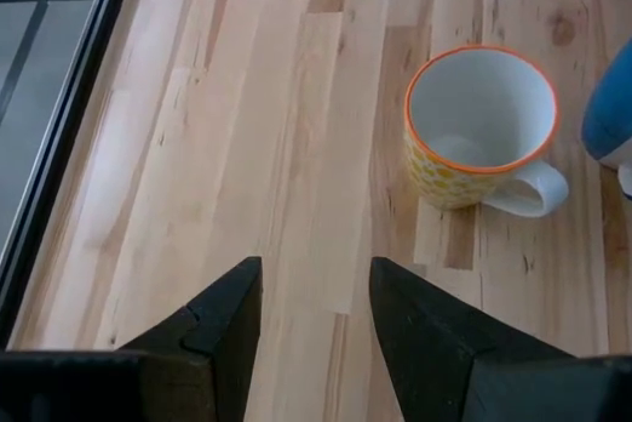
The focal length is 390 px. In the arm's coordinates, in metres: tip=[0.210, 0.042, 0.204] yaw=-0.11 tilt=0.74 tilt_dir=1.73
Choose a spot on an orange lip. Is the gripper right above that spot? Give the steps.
Orange lip: at (470, 169)
Going straight down, the gripper lands at: (367, 325)
Offset right in the image ≈ 0.069 m
Offset up in the image ≈ 0.076 m
Image right, in the arm's axes = (cos(yaw), sin(yaw)) = (cos(-0.11), sin(-0.11)) = (0.994, -0.110)
Image up, in the arm's axes = (-sin(yaw), cos(yaw)) = (0.110, 0.994)
Move = offset right × image right + offset up × image up = 0.069 × (0.994, -0.110) + 0.076 × (0.110, 0.994) = (0.077, 0.068) m
Target = tip + move = (0.210, 0.042) + (0.077, 0.068) = (0.287, 0.110) m
Length of the move = √(0.077² + 0.068²) = 0.103 m
Lined up (within 0.02 m)? 0.103 ≥ 0.02, so no
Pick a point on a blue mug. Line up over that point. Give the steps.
Blue mug: at (626, 129)
Going straight down, the gripper lands at: (367, 325)
Offset right in the image ≈ 0.177 m
Offset up in the image ≈ 0.113 m
Image right, in the arm's axes = (cos(yaw), sin(yaw)) = (cos(-0.11), sin(-0.11)) = (0.994, -0.110)
Image up, in the arm's axes = (-sin(yaw), cos(yaw)) = (0.110, 0.994)
Move = offset right × image right + offset up × image up = 0.177 × (0.994, -0.110) + 0.113 × (0.110, 0.994) = (0.188, 0.093) m
Target = tip + move = (0.210, 0.042) + (0.188, 0.093) = (0.398, 0.135) m
Length of the move = √(0.188² + 0.093²) = 0.210 m
Lined up already (within 0.02 m)? 0.210 ≥ 0.02, so no
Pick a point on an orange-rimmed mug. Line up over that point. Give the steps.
Orange-rimmed mug: at (481, 101)
Going straight down, the gripper lands at: (367, 325)
Offset right in the image ≈ 0.095 m
Offset up in the image ≈ 0.145 m
Image right, in the arm's axes = (cos(yaw), sin(yaw)) = (cos(-0.11), sin(-0.11)) = (0.994, -0.110)
Image up, in the arm's axes = (-sin(yaw), cos(yaw)) = (0.110, 0.994)
Move = offset right × image right + offset up × image up = 0.095 × (0.994, -0.110) + 0.145 × (0.110, 0.994) = (0.110, 0.134) m
Target = tip + move = (0.210, 0.042) + (0.110, 0.134) = (0.320, 0.176) m
Length of the move = √(0.110² + 0.134²) = 0.173 m
Lined up already (within 0.02 m)? 0.173 ≥ 0.02, so no
